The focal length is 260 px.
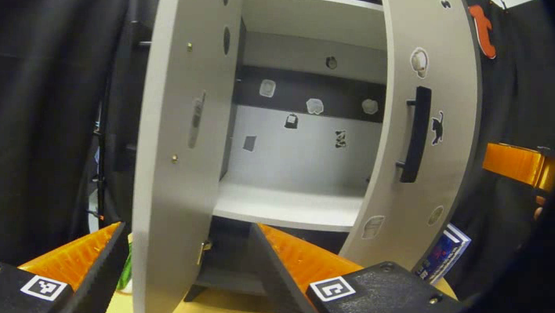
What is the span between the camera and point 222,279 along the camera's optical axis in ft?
1.510

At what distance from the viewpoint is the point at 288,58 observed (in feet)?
1.951

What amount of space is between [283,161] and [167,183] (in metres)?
0.509

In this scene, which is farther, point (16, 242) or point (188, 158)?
point (16, 242)

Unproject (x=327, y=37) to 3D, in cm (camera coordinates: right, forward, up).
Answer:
(14.7, 56.0, 32.2)

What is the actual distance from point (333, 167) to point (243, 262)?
0.348 metres

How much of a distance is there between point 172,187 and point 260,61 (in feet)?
1.696

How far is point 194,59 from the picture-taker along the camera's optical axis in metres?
0.167

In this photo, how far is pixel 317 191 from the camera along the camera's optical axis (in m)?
0.620

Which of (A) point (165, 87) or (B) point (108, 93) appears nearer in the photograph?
(A) point (165, 87)

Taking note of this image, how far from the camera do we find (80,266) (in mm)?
77

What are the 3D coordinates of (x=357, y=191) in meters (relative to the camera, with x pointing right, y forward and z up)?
(0.223, 0.657, -0.111)

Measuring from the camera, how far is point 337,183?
68.0 cm

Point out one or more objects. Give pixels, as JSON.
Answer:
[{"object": "bottle", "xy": [125, 271]}]

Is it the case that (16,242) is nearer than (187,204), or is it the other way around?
(187,204)

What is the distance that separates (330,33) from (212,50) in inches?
16.82

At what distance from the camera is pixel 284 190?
59.2cm

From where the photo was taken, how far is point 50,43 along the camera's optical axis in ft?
1.057
